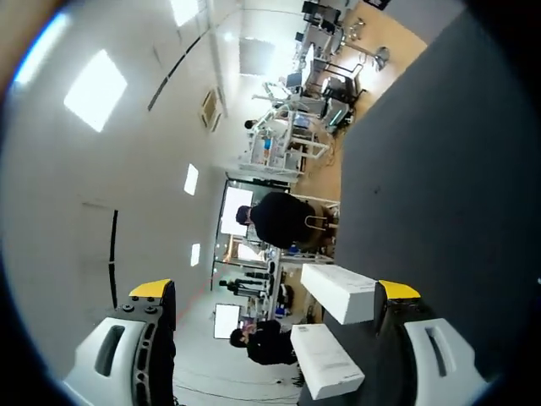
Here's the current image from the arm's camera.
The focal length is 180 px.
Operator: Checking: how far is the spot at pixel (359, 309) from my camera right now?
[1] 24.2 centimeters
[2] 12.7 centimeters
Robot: [1]
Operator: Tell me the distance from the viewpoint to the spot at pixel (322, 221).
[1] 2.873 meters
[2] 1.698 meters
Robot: [2]
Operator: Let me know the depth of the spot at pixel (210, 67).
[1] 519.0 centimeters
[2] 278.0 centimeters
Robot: [2]
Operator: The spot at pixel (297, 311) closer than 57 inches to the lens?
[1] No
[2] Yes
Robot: [1]
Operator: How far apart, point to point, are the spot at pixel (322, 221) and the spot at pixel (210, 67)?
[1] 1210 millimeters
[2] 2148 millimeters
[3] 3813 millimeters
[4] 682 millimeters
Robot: [3]
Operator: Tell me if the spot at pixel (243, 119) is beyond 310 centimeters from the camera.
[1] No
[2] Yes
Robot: [2]
